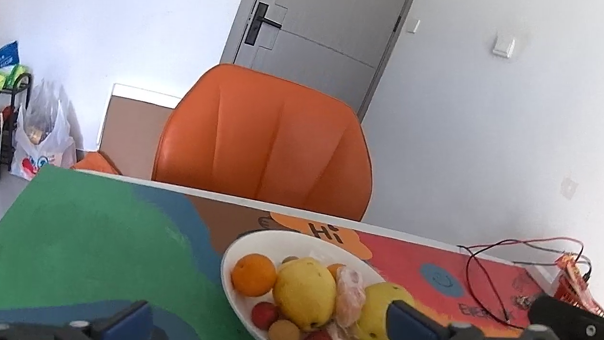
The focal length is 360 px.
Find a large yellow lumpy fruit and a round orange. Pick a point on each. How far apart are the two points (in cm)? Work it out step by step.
Large yellow lumpy fruit: pixel (305, 287), depth ~ 30.7 cm
Round orange: pixel (255, 274), depth ~ 31.6 cm
Offset in the image plane ~ 4.5 cm
Depth offset = 31.6 - 30.7 = 0.9 cm
Straight-line distance = sqrt(offset in the image plane**2 + depth offset**2) = sqrt(4.5**2 + 0.9**2) = 4.6 cm
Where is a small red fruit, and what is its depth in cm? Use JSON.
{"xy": [265, 313], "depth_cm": 30.9}
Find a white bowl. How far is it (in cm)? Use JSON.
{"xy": [276, 244], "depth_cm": 40.0}
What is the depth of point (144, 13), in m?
1.46
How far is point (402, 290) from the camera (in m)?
0.32
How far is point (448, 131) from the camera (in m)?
1.31
